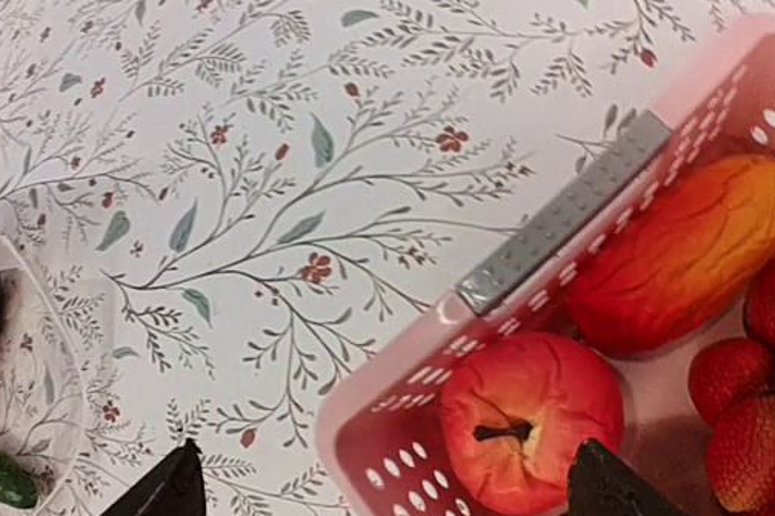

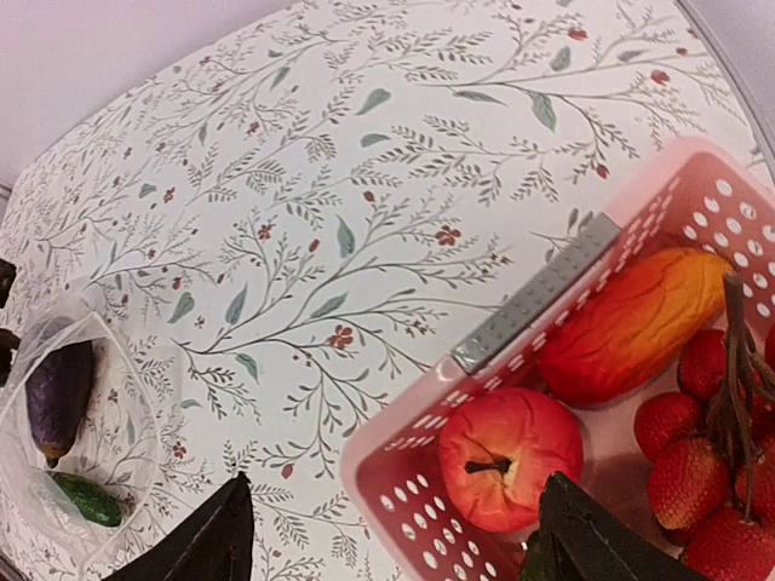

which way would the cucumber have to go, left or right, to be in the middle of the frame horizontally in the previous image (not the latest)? Right
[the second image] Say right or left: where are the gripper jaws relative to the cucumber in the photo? Right
